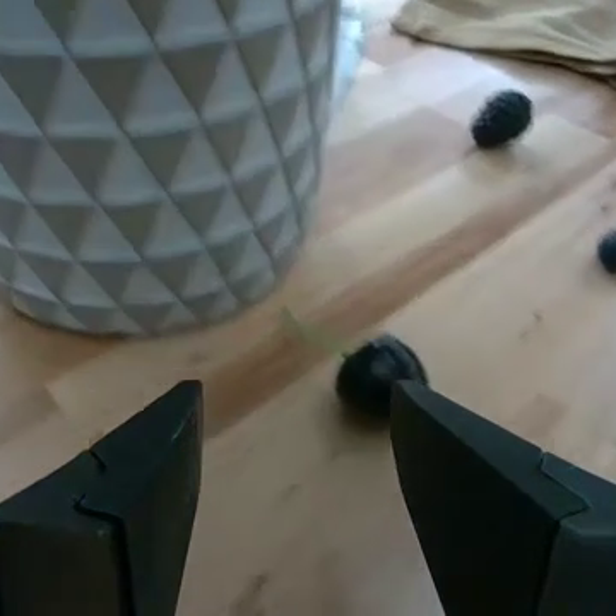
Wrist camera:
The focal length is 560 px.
- Pretend the robot grabs the dark berry and brings it to the white succulent pot at [108, 154]. Does the gripper carry it left or right in the frame?
- left
- Taking the dark berry as the starting point, is the white succulent pot at [108, 154] up or down in the frame?
- up
